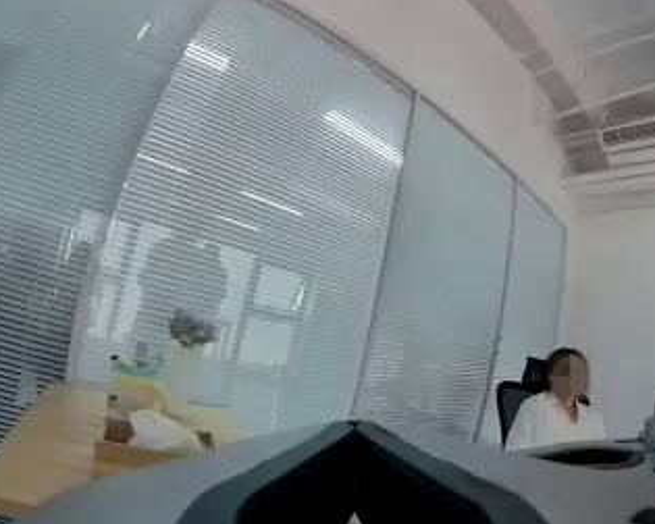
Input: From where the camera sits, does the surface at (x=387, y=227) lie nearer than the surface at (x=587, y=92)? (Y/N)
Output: Y
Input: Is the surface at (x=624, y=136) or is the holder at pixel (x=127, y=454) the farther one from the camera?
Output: The surface at (x=624, y=136)
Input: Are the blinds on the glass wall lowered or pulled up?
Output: lowered
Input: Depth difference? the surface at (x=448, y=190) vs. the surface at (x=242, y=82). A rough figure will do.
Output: 0.5 meters
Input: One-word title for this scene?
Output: Office
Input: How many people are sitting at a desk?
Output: just one
